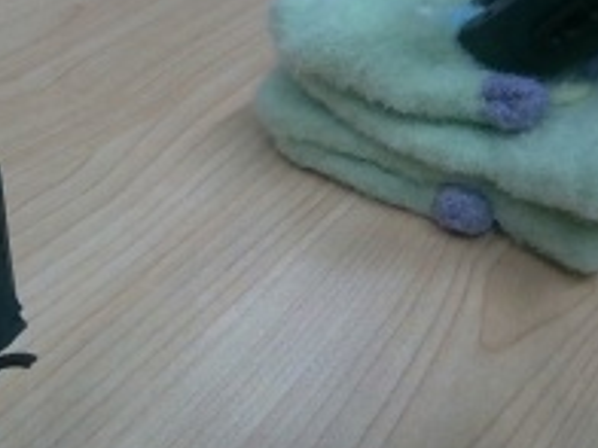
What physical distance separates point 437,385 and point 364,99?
2.90 inches

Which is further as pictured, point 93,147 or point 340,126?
point 93,147

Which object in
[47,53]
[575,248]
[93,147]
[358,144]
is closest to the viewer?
[575,248]

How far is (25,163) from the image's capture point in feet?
0.673

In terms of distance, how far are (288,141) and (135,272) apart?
0.191ft

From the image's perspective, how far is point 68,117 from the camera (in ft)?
0.733

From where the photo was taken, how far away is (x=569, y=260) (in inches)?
6.46

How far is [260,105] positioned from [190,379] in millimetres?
85

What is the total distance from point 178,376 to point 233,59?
139 mm

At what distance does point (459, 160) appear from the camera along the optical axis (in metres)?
0.168

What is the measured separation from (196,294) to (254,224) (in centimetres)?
2.8

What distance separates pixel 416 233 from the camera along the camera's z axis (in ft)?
0.592

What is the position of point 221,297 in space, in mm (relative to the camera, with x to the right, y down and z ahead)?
(-19, 18, 165)

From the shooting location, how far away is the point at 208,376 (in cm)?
14.9

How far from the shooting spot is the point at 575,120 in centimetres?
16.6

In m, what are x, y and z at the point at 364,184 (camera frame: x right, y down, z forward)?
(0.018, -0.011, 0.188)

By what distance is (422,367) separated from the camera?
0.151m

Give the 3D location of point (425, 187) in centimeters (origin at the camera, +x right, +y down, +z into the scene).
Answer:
(3.4, -1.0, 18.0)

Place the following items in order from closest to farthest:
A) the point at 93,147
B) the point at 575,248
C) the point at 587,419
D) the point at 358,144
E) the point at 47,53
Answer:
the point at 587,419
the point at 575,248
the point at 358,144
the point at 93,147
the point at 47,53

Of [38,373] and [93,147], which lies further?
[93,147]

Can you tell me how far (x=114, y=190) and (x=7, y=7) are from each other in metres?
0.149

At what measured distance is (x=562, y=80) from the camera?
6.67 inches

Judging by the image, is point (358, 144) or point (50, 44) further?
point (50, 44)
